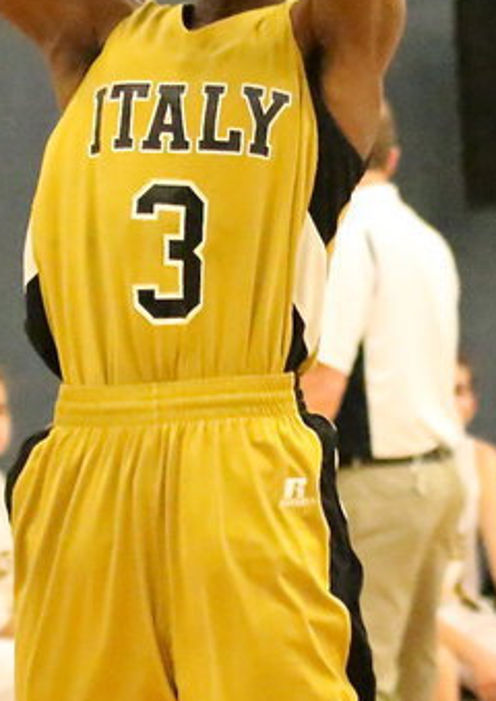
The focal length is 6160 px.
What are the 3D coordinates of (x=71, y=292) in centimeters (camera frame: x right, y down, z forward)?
(-21, -7, 742)

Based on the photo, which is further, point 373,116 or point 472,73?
point 472,73

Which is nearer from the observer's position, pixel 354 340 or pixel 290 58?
pixel 290 58

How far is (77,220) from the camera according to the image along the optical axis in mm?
7389

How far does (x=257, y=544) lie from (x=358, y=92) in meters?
0.63

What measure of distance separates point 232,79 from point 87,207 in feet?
0.76

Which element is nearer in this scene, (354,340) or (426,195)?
(354,340)

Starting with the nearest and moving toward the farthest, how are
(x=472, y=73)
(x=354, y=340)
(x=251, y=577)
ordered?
(x=251, y=577), (x=354, y=340), (x=472, y=73)

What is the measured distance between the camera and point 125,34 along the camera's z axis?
25.2 ft

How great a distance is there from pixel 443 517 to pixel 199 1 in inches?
236

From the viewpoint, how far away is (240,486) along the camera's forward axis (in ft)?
23.6

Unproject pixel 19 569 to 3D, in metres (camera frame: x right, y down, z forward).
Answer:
(-0.28, 0.27, 7.50)

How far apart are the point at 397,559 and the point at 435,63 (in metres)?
7.52

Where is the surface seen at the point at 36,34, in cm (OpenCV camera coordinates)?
(-27, -41, 790)

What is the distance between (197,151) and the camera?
7.31 meters

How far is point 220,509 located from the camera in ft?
23.5

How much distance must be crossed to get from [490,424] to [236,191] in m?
13.7

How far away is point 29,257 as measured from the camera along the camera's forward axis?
299 inches

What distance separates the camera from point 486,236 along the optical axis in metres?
21.1

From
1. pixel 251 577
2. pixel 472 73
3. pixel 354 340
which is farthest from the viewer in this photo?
pixel 472 73

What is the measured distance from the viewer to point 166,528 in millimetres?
7216

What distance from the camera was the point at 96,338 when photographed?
7384mm

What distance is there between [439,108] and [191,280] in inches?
546
